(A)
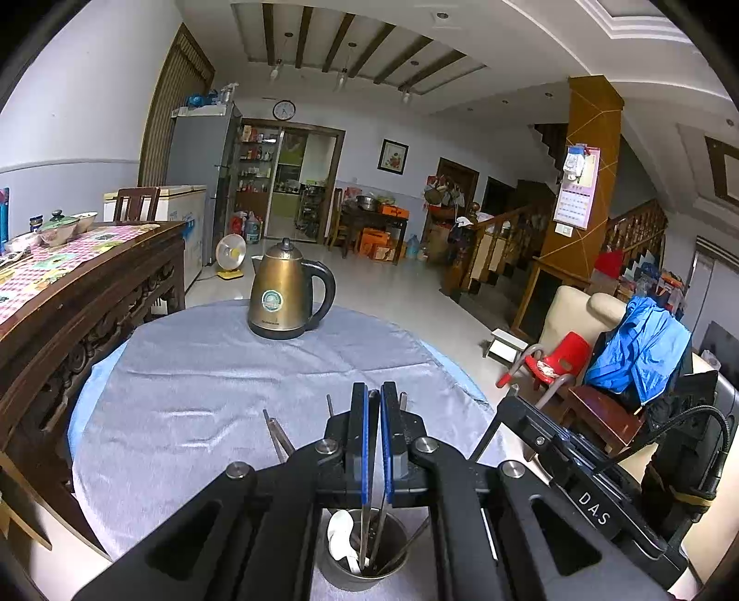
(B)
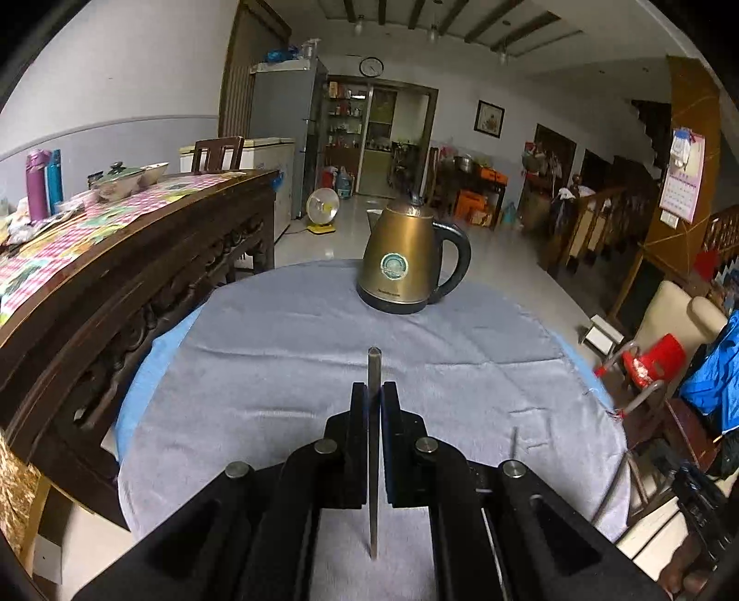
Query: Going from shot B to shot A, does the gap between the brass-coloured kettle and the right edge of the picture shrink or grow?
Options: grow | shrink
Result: grow
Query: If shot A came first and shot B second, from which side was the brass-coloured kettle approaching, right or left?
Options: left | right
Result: left
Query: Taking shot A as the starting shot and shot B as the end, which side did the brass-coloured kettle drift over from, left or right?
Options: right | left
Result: left
